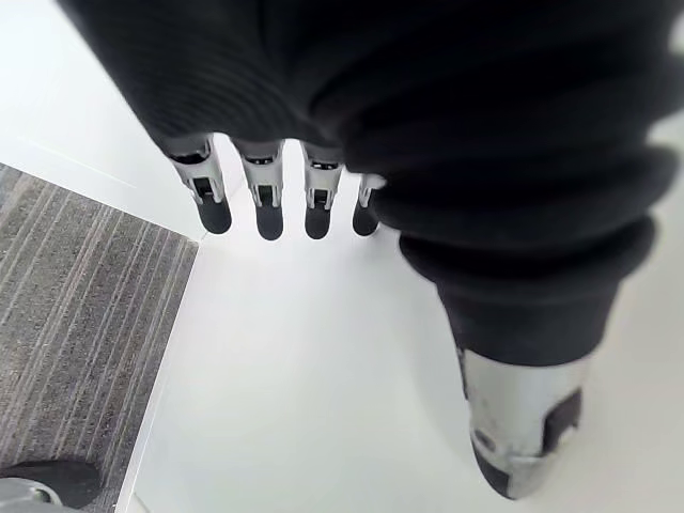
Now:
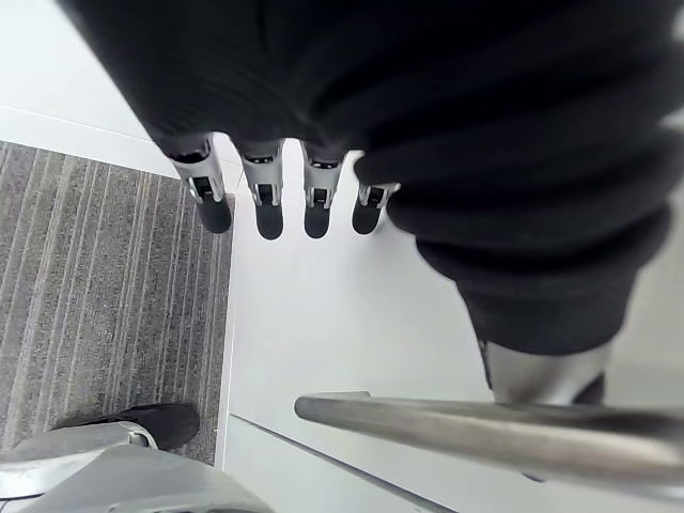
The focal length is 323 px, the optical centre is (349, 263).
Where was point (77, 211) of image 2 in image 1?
[18, 232]
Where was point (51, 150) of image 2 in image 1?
[9, 165]
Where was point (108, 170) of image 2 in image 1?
[66, 196]
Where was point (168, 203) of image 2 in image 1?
[123, 241]
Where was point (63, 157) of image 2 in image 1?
[19, 175]
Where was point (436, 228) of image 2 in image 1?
on the gripper
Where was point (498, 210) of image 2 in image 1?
on the gripper
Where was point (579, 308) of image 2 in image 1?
on the gripper
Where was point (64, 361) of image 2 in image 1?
out of view
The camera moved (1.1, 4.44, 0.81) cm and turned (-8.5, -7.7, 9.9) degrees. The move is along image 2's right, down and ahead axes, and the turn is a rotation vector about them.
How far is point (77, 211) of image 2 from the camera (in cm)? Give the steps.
In image 1: (18, 232)
Lens distortion: small
With the camera's turn undone = (18, 232) rotated by (8.5, 7.7, -9.9) degrees = (89, 238)
Disparity in y = 238 - 211 = 27 px
Pixels from centre = 238 - 263 = -25 px
Depth = (focal length * move down - pixels from centre * move ahead) / disparity = (323 * 4.44 - (-25) * 0.81) / 27 = (1434.12 - (-20.25)) / 27 = 1454.37 / 27 = 53.9 cm
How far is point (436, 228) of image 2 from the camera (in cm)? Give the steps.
In image 1: it moves with the camera, so can't triangulate
Depth ~ 6.5 cm
